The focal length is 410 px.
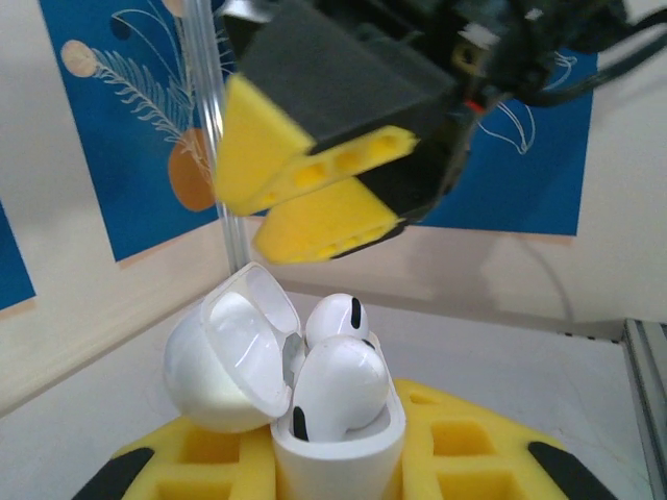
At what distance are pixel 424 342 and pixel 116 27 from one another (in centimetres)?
68.3

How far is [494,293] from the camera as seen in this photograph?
0.69 meters

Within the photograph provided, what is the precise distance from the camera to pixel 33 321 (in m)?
0.57

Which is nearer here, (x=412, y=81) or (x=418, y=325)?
(x=412, y=81)

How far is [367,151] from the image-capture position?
12.6 cm

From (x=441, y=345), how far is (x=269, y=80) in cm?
54.0

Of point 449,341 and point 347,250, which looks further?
point 449,341

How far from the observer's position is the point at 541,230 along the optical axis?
626 millimetres

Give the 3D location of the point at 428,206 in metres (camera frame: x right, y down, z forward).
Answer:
(0.043, -0.019, 0.185)

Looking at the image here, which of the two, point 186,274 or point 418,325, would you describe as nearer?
point 418,325

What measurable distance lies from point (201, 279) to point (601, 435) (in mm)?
710

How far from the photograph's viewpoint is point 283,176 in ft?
0.39

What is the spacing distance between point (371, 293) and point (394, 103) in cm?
71.3

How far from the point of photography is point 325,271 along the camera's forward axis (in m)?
0.85

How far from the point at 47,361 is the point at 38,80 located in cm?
39.3

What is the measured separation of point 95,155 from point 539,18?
25.73 inches

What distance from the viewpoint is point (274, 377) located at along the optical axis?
0.207ft

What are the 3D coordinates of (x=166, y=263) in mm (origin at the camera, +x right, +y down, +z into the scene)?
(-314, 26, 765)

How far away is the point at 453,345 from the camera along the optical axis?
23.23 inches

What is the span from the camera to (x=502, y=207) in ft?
2.11

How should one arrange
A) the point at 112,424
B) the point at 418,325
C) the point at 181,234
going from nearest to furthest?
1. the point at 112,424
2. the point at 418,325
3. the point at 181,234

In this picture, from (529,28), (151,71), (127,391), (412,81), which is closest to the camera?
(412,81)

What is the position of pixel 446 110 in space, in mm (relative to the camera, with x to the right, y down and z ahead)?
(35, -43, 126)
